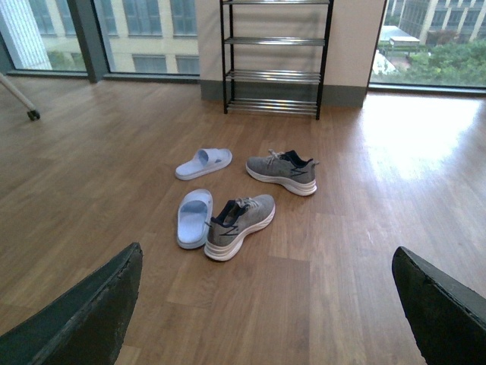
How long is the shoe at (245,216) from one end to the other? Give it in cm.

About 23.4 centimetres

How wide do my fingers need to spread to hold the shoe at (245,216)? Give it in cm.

About 9.0 centimetres

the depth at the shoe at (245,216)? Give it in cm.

About 75.8 centimetres

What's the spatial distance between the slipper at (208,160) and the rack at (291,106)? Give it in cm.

About 75.9 centimetres

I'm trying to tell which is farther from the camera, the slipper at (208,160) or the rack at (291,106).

The rack

